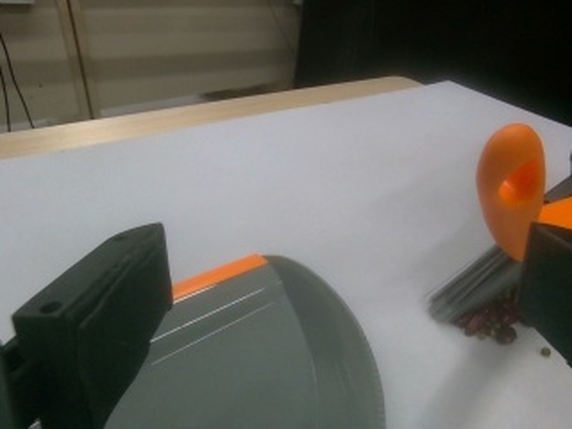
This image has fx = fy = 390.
Input: Which is more close to camera, the point at (115, 133) or the orange lip located at (217, 274)?
[A] the orange lip located at (217, 274) [B] the point at (115, 133)
Output: [A] the orange lip located at (217, 274)
Input: Is the distance from the camera to the point at (546, 392) greater than the distance to the point at (97, 151)?
[A] Yes [B] No
Output: [B] No
Input: How far away from the viewer does the point at (467, 65) sit?
[A] 963 mm [B] 469 mm [C] 228 mm
Output: [A] 963 mm
Input: i need the depth for the point at (92, 170)
[A] 322 mm [B] 155 mm
Output: [A] 322 mm
Input: At what distance from the camera does the point at (397, 161) appear?
[A] 394 mm [B] 226 mm [C] 130 mm [D] 685 mm
Output: [A] 394 mm
Input: I want to know how far the point at (45, 142) is from the camera.
[A] 563 mm [B] 263 mm [C] 385 mm
Output: [C] 385 mm
Input: If I drew a straight line from the orange lip located at (217, 274) to the point at (115, 133), how long would it be?
[A] 166 mm [B] 258 mm
Output: [B] 258 mm
